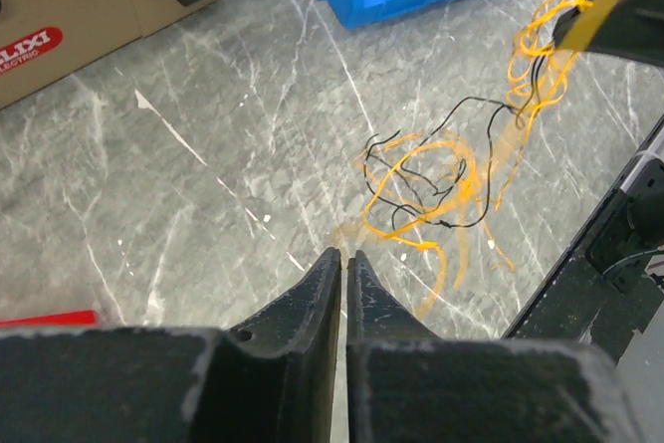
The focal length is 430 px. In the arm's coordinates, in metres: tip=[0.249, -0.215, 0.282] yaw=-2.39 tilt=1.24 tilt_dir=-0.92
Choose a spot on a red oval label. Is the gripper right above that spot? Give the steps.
Red oval label: at (43, 40)
Going straight down, the gripper lands at: (274, 319)
Error right in the picture ≈ -0.203 m
Error up in the picture ≈ 0.198 m
Picture right, in the arm's axes = (cos(yaw), sin(yaw)) = (cos(-2.39), sin(-2.39)) = (-0.731, -0.683)
Picture up, in the arm's axes = (-sin(yaw), cos(yaw)) = (0.683, -0.731)
Move = error right * picture right + error up * picture up = -0.203 * (-0.731, -0.683) + 0.198 * (0.683, -0.731) = (0.284, -0.006) m
New position = tip + move = (0.249, -0.215) + (0.284, -0.006) = (0.533, -0.221) m
Length of the move = sqrt(0.284^2 + (-0.006)^2) = 0.284 m
Lined up (within 0.02 m)? 0.284 >= 0.02, so no
